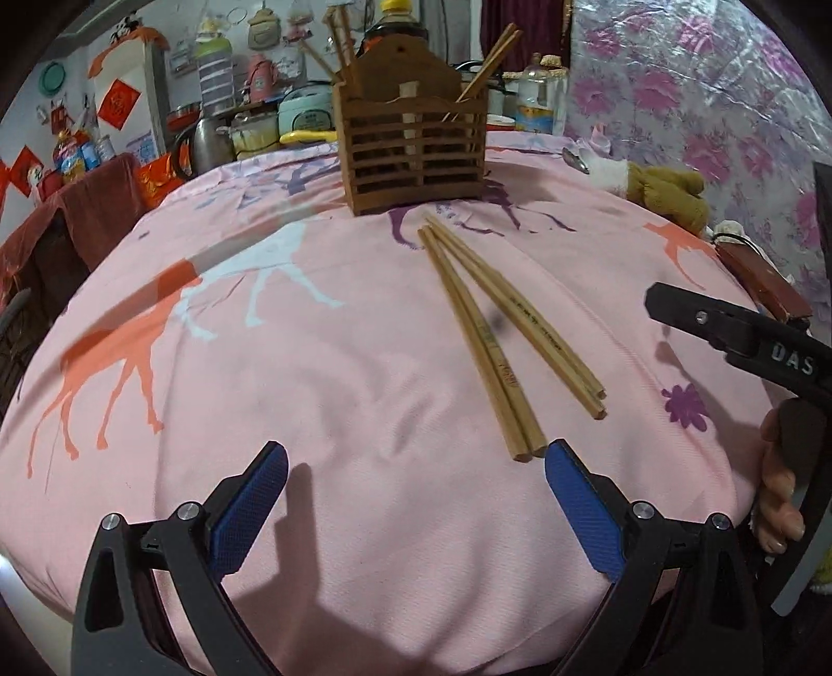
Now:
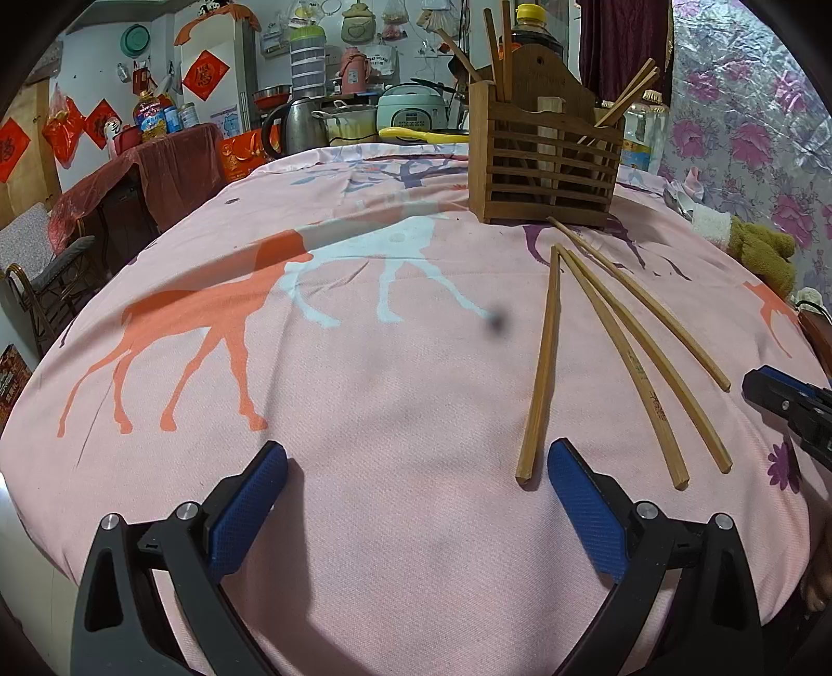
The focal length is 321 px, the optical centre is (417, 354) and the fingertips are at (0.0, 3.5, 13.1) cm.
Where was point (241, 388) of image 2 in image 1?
[149, 404]
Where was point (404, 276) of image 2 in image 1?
[272, 283]
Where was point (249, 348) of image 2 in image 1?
[154, 370]
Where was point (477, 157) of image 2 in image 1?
[342, 155]
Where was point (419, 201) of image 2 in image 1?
[297, 207]
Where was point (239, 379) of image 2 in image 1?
[147, 397]
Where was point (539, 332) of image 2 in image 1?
[386, 311]
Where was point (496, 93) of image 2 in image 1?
[348, 92]
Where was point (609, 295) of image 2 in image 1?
[468, 262]
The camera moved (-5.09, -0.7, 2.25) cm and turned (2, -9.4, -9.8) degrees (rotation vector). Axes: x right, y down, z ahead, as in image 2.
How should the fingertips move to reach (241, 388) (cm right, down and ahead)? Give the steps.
In image 1: (149, 404)
Lens distortion: too large to triangulate
Depth by eye ≈ 13.6 cm
Right of the camera ≈ -8.4 cm
Down from the camera ≈ 1.6 cm
From the fingertips = (right, down, depth) − fingertips = (-8.4, 1.6, 13.6) − (0.0, 3.5, 13.1) = (-8.4, -1.9, 0.5) cm
Would closing now pinch that exact spot? no
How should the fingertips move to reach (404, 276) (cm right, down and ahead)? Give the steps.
In image 1: (272, 283)
Lens distortion: too large to triangulate
Depth by eye ≈ 20.2 cm
Right of the camera = (x − centre x) × depth ÷ focal length = (404 − 417) × 20.2 ÷ 321 = -0.8 cm
Down from the camera = (y − centre y) × depth ÷ focal length = (276 − 354) × 20.2 ÷ 321 = -4.9 cm
From the fingertips = (right, down, depth) − fingertips = (-0.8, -4.9, 20.2) − (0.0, 3.5, 13.1) = (-0.8, -8.4, 7.1) cm
Would closing now pinch that exact spot? no
